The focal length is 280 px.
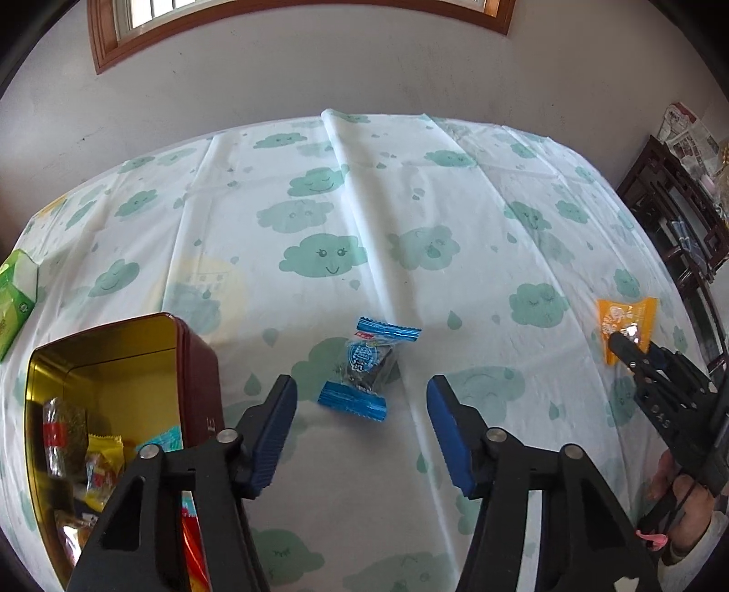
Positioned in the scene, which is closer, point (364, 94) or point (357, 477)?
point (357, 477)

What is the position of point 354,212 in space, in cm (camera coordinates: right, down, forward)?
(-0.7, -8.4, 23.1)

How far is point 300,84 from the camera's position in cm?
73.3

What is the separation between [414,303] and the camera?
196mm

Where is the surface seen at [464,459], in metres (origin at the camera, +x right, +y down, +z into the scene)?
(0.028, 0.041, 0.065)

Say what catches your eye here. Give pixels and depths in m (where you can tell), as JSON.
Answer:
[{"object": "dark red toffee tin", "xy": [136, 360], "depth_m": 0.155}, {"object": "blue-wrapped candy", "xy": [367, 370], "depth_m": 0.149}, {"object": "green packet", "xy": [15, 291]}]

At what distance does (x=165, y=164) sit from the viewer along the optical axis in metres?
0.282

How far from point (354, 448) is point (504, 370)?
0.114 m

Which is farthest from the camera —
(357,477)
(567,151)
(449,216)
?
(567,151)

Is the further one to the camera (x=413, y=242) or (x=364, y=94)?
(x=364, y=94)

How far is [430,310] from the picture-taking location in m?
0.195

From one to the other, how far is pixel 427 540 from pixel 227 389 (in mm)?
154

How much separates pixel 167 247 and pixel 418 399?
0.806 feet

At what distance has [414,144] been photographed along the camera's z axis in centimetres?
31.4

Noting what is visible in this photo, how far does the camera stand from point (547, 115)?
2.914 ft

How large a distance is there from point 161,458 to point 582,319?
0.985 feet

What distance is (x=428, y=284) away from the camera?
205 mm

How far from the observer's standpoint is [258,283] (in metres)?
0.197
